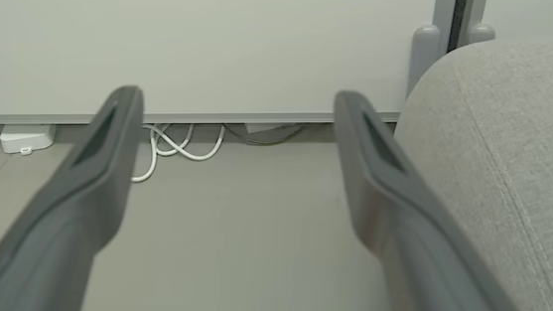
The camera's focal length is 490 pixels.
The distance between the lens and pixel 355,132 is 0.093 m.
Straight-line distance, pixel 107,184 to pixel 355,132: 0.046 m.
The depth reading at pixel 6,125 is 0.917 m.
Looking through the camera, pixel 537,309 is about 0.273 m away.
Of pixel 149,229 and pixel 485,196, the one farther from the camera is pixel 149,229.
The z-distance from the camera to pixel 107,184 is 0.083 m.
